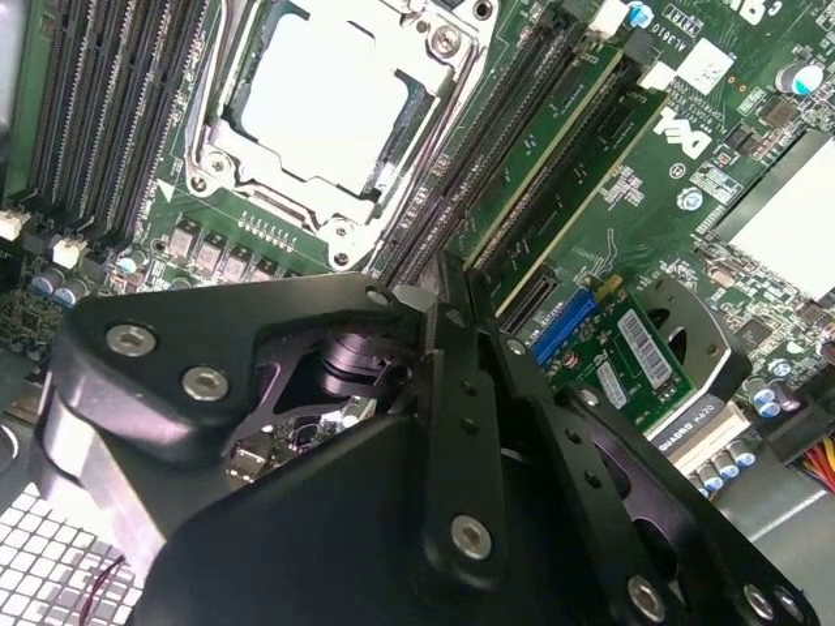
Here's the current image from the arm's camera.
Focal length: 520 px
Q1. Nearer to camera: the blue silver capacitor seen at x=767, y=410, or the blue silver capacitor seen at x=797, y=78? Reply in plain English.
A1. The blue silver capacitor seen at x=797, y=78 is closest.

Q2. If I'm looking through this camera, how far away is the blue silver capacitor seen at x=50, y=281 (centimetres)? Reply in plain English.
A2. 19.6 cm or so.

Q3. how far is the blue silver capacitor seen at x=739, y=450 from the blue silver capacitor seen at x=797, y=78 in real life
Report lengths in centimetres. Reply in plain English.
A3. 15.5 cm or so.

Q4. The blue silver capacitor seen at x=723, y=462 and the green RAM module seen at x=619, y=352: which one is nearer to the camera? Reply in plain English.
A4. The green RAM module is closer to the camera.

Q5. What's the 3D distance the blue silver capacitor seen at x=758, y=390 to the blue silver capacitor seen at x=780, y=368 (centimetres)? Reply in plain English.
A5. The distance is about 1.3 cm.

